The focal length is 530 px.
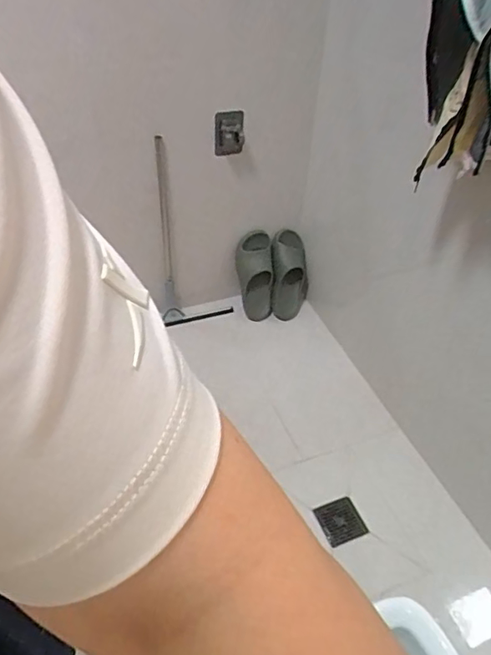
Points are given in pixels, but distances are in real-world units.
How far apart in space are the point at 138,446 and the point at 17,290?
0.045m

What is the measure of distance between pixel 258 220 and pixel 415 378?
0.616 meters

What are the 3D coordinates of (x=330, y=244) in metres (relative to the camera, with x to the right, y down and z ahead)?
(0.238, -0.233, 1.478)

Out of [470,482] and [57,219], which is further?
[470,482]

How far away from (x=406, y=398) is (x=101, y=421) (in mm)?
1342

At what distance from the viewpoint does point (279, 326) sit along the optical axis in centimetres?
157.4

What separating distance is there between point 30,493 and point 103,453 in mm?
17

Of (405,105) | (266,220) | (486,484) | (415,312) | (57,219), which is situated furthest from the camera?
(266,220)

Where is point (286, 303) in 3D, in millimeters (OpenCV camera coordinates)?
(122, -70, 1549)

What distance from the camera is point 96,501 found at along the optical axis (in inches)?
4.70

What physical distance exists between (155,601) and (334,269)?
1.409m

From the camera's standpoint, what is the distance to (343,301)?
149.6 centimetres

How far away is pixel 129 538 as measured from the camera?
12.4cm

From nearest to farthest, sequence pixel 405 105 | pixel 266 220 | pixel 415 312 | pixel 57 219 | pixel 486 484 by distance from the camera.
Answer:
pixel 57 219
pixel 405 105
pixel 486 484
pixel 415 312
pixel 266 220

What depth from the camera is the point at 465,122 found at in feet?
2.316

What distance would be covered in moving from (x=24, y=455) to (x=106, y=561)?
0.033m

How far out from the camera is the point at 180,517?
130 millimetres

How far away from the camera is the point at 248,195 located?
143.5 centimetres

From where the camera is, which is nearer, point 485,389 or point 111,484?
point 111,484

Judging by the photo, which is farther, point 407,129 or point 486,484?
point 486,484

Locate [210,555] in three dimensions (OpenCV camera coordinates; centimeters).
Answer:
(-0.9, 5.8, 13.3)

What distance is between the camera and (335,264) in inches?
58.76

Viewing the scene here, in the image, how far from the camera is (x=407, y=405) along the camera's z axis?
1.366 metres
